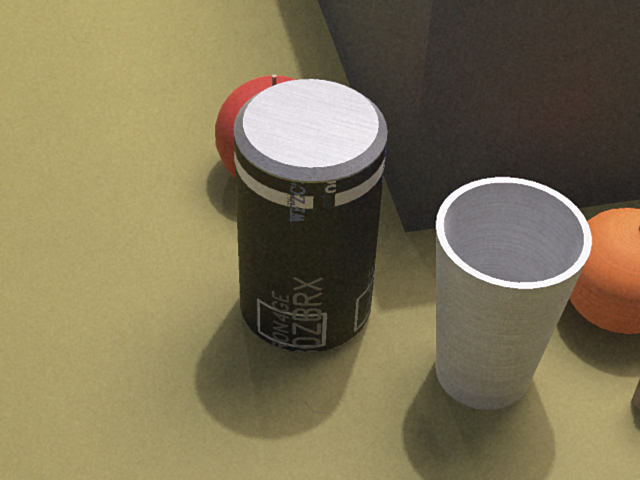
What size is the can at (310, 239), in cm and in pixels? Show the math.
Physical span ≈ 13.2 cm
Edges: (310, 79), (310, 352)
Span in the image = 352 - 79 = 273 px
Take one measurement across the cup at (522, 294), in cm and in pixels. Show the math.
Physical span ≈ 5.8 cm
Edges: (436, 294), (570, 294)
Span in the image = 570 - 436 = 134 px
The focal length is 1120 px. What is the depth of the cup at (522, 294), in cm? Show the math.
Distance = focal length * physical span / span in the image = 1120 * 5.8 / 134 = 48.5 cm
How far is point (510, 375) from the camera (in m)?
0.501
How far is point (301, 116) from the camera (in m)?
0.479
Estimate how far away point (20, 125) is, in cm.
65.5
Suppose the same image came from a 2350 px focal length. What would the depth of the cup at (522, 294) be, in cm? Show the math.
Distance = focal length * physical span / span in the image = 2350 * 5.8 / 134 = 101.7 cm
